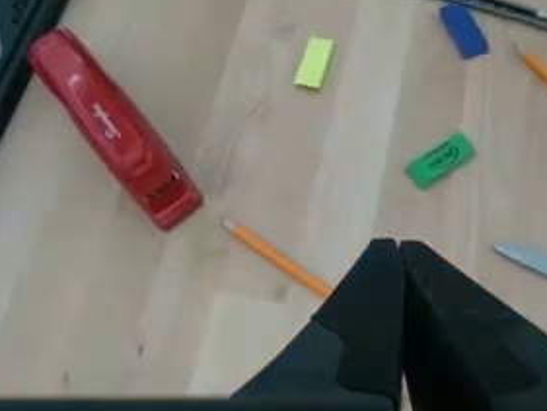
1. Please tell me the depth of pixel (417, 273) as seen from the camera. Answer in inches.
Around 3.5 inches
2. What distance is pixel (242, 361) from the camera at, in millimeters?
Around 415 millimeters
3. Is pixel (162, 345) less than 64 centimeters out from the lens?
Yes
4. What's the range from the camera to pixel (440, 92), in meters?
Around 0.460 meters
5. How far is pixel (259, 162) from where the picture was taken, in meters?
Around 0.466 meters
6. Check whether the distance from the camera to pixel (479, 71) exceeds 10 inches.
Yes
